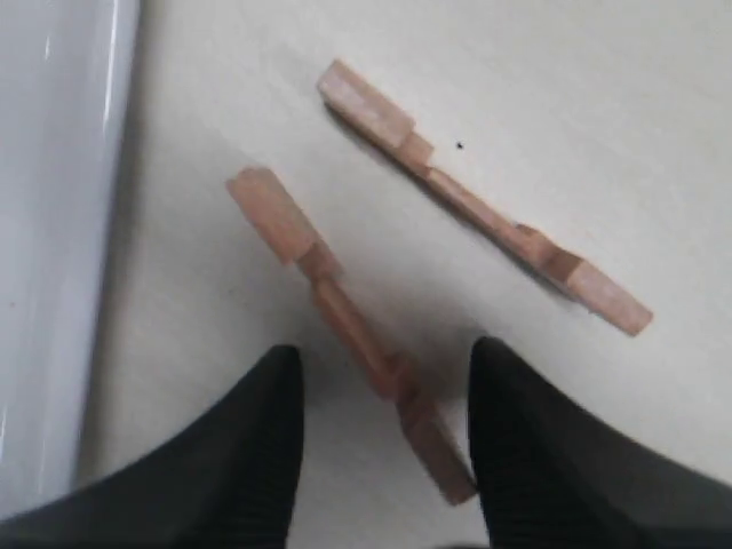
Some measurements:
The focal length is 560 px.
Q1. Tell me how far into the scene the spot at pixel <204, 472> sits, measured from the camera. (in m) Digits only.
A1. 0.068

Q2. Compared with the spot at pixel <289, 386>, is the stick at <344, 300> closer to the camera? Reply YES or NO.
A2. NO

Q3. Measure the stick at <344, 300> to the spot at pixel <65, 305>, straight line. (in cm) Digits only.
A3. 6.0

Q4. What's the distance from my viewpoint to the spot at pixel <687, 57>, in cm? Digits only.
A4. 12.9

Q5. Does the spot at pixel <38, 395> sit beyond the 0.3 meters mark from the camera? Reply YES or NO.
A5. NO

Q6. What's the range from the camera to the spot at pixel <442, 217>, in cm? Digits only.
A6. 12.8

